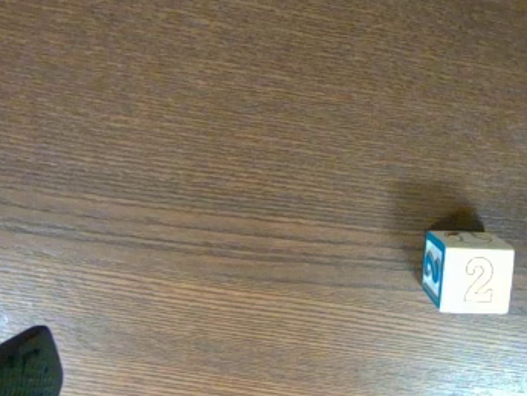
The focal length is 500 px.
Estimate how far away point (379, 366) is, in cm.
24.7
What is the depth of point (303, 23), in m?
0.225
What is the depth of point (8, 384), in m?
0.079
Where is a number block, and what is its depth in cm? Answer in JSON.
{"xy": [466, 271], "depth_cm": 21.1}
